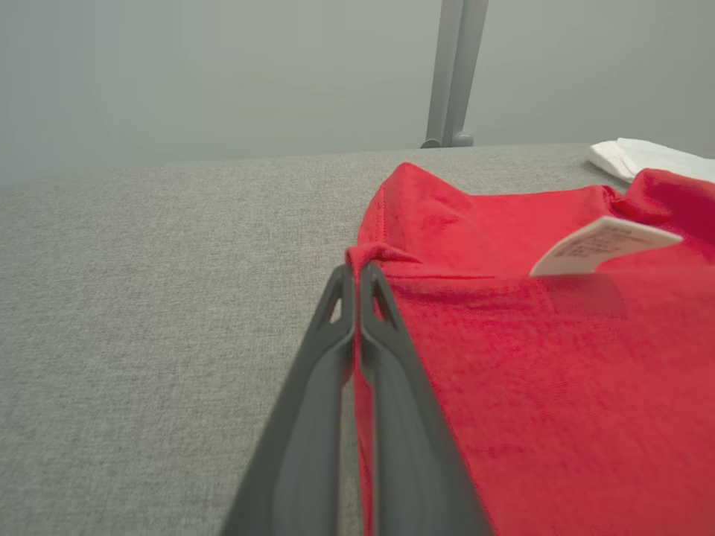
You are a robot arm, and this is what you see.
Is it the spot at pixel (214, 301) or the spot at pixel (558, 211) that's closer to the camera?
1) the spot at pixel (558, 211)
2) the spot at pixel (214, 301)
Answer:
2
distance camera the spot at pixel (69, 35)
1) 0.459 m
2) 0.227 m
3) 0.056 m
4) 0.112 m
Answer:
1
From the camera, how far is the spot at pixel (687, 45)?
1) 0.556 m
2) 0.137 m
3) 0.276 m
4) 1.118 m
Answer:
1
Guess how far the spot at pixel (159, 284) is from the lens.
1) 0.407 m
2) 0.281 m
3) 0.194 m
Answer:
3
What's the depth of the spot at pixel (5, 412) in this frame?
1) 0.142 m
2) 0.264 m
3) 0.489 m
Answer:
1
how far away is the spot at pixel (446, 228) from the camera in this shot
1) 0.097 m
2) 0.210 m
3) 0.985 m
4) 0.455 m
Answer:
2
